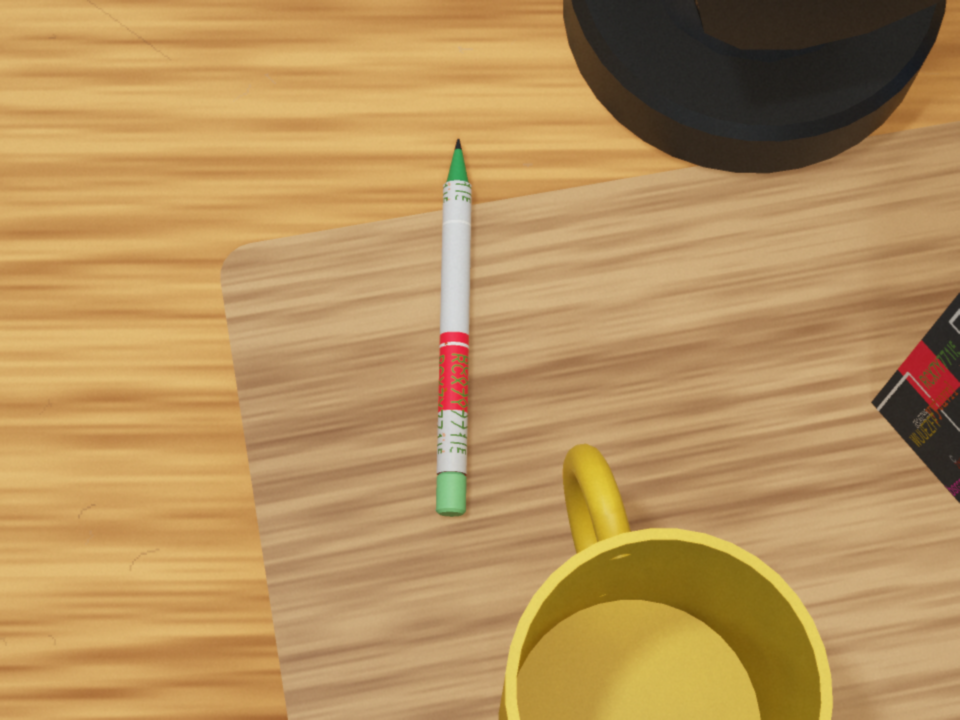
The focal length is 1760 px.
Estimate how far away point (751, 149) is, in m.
0.60
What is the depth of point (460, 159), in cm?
61.3
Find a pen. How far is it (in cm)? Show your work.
Pixel: (454, 340)
Opposite edges: (450, 516), (457, 139)
Size in the image = sqrt((457 - 450)**2 + (516 - 139)**2) = 377 px
Physical size ~ 13.5 cm
Depth = focal length * physical size / size in the image = 1760 * 13.5 / 377 = 63.0 cm
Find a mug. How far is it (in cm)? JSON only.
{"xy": [659, 625], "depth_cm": 56.8}
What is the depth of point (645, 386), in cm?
59.6
